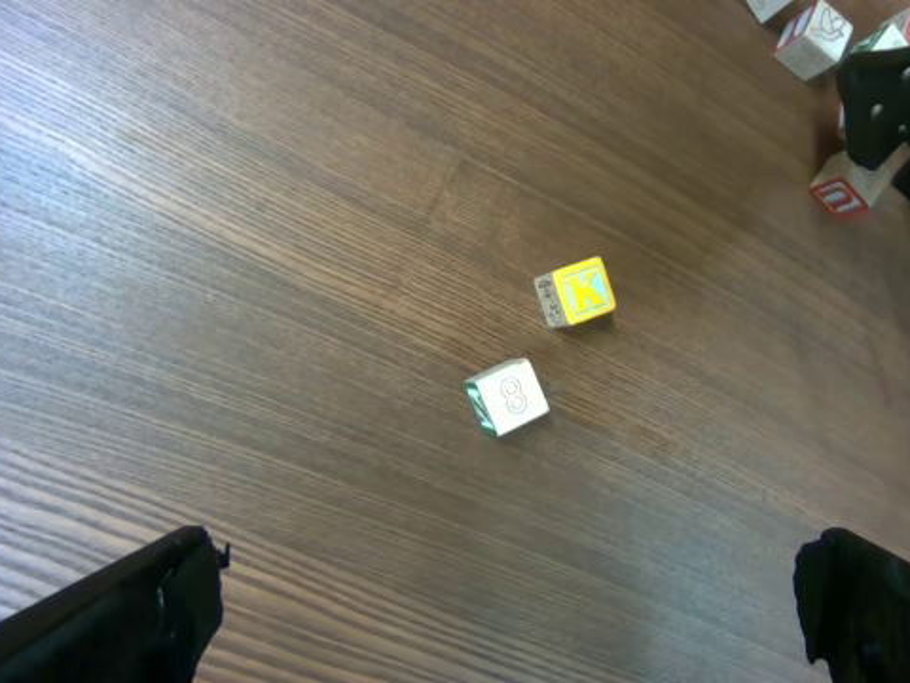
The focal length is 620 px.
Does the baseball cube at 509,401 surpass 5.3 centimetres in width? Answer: No
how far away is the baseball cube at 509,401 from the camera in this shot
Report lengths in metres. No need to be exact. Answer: 0.31
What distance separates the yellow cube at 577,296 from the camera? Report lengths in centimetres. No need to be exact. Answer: 32
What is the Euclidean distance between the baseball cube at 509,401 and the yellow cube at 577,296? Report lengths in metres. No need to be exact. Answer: 0.07
